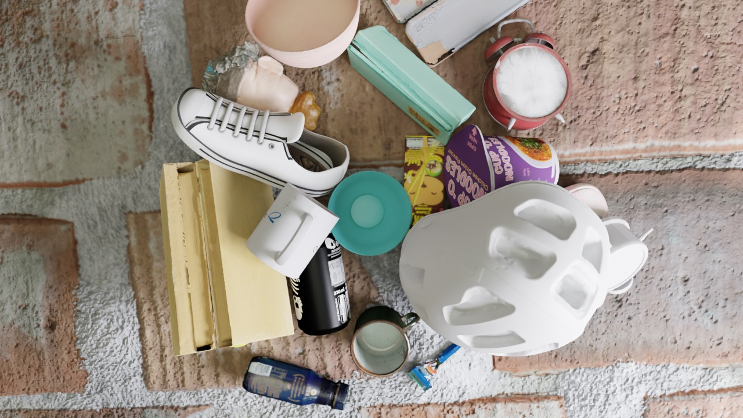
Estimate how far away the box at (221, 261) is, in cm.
73.1
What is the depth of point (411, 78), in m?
0.71
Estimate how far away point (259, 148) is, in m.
0.66
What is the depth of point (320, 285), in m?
0.74
